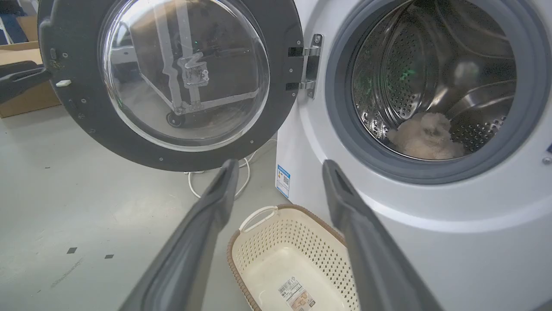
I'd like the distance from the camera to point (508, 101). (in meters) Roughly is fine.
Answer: approx. 0.49 meters
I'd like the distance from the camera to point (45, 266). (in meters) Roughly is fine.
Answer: approx. 0.55 meters
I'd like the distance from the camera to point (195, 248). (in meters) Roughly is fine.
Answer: approx. 0.06 meters
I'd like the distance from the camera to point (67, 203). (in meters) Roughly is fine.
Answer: approx. 0.75 meters
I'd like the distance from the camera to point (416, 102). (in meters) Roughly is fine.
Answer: approx. 0.67 meters
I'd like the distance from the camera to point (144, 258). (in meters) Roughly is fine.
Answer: approx. 0.59 meters
